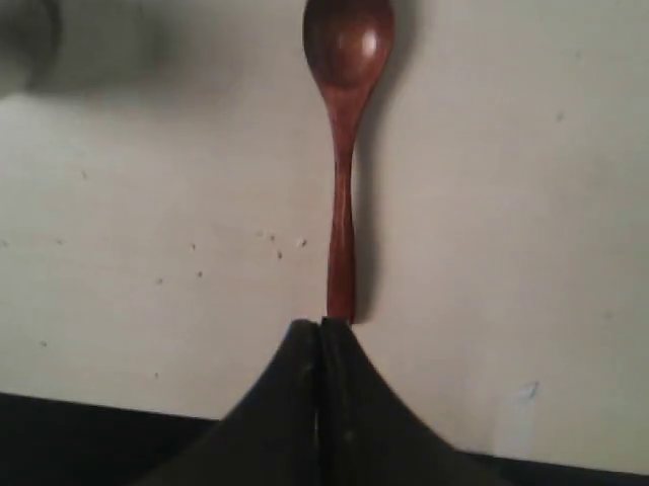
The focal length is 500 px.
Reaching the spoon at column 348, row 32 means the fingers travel 1 cm right, 7 cm up and 13 cm forward.
